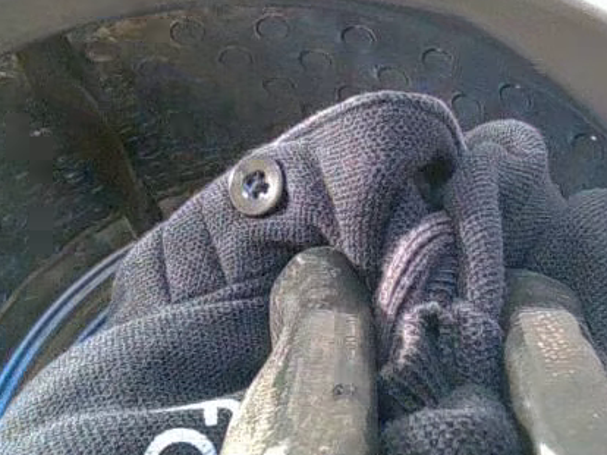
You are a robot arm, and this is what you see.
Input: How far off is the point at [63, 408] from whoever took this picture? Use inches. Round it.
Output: Around 4 in.
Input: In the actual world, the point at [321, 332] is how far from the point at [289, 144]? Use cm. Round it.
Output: Around 4 cm.
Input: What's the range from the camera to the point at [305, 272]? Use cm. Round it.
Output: Around 9 cm.
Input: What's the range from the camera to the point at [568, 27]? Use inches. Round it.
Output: Around 7 in.
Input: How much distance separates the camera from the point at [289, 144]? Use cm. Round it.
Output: Around 10 cm.
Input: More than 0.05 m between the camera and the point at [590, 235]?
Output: Yes.
